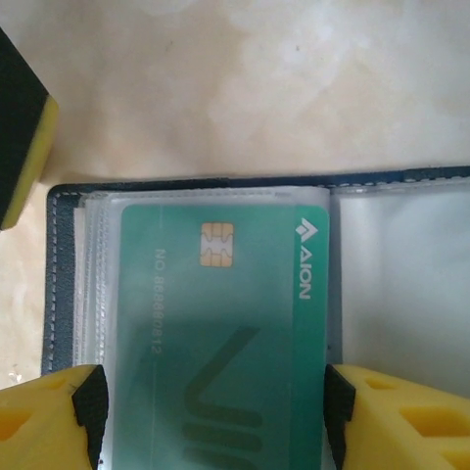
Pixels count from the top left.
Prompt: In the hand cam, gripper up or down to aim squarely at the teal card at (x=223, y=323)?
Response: up

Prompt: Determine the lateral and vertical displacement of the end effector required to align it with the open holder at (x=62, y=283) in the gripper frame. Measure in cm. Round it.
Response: left by 5, up by 1

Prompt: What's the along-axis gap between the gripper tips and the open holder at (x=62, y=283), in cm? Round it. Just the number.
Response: 4

